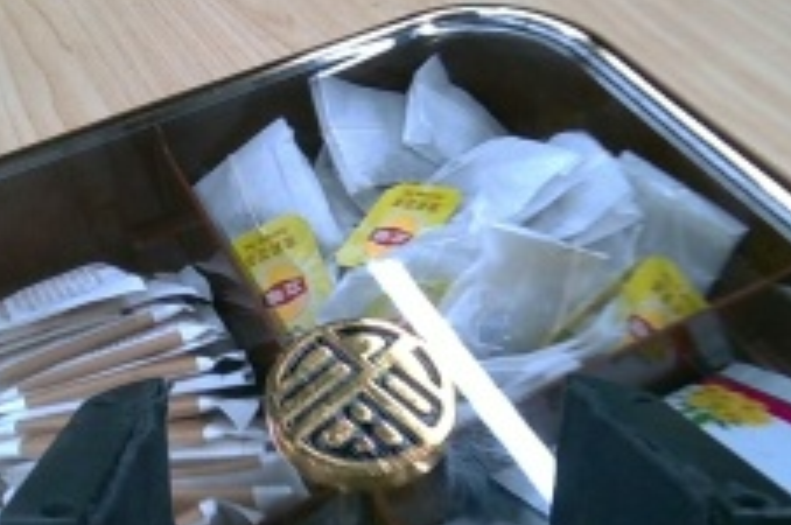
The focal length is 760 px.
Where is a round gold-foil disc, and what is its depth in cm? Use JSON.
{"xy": [358, 390], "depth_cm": 13.5}
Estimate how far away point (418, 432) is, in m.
0.129
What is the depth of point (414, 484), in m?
0.161
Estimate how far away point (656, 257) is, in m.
0.203
